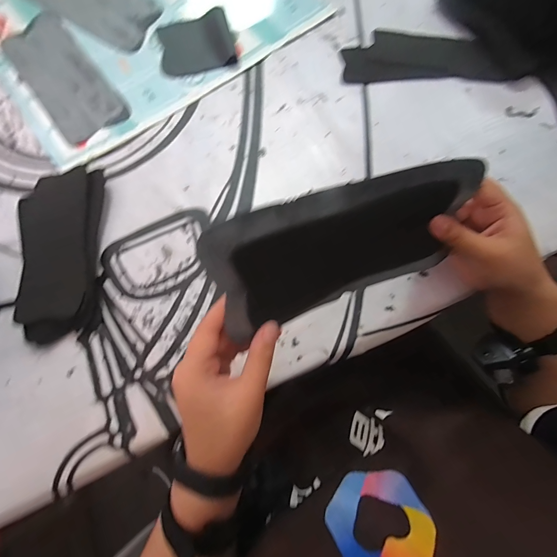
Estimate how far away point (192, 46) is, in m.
0.434
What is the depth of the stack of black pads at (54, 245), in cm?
33.6
